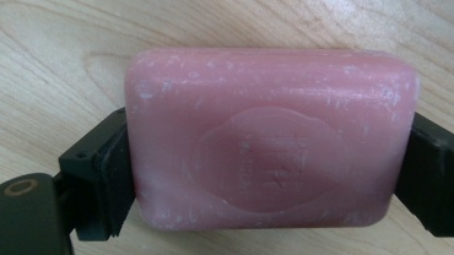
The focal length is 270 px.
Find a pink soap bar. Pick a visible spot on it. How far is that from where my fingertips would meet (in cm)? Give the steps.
Where the fingertips would meet: at (266, 123), depth ≈ 11.2 cm
Pink soap bar: at (269, 129), depth ≈ 6.6 cm
Ahead = object depth − fingertip depth = 6.6 − 11.2 = -4.6 cm
Right of the fingertips ≈ -0.3 cm
Down from the fingertips ≈ -0.1 cm
Straight-line distance = √(ahead² + right² + down²) = √((-4.6)² + (-0.3)² + (-0.1)²) = 4.6 cm
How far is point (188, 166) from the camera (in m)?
0.069
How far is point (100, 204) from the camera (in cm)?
6.1
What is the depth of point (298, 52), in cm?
6.9
